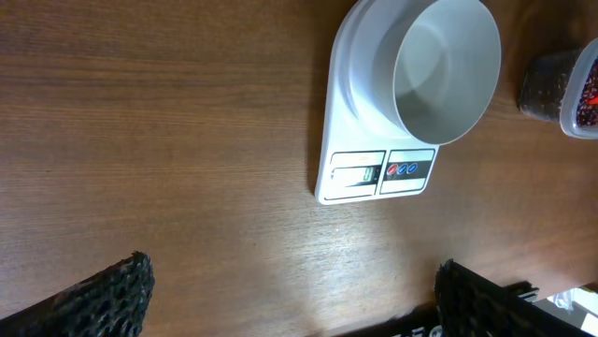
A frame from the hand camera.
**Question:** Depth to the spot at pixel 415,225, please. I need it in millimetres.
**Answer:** The depth is 417 millimeters.

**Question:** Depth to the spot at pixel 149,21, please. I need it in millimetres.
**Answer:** The depth is 229 millimeters.

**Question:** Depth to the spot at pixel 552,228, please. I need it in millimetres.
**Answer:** The depth is 576 millimeters.

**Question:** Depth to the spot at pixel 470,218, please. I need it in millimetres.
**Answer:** The depth is 462 millimeters.

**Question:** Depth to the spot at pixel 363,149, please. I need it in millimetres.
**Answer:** The depth is 316 millimeters.

